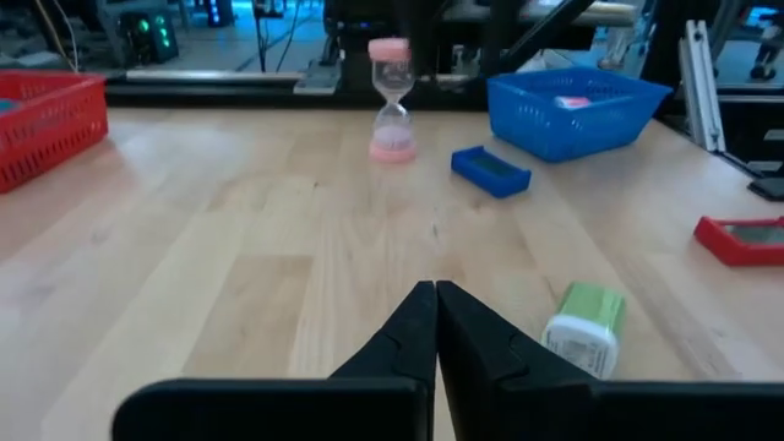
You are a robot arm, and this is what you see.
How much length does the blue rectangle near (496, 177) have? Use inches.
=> The longest side of the blue rectangle near (496, 177) is approximately 3 in.
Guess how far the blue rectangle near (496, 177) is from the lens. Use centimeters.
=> The blue rectangle near (496, 177) lies at roughly 31 cm from the camera.
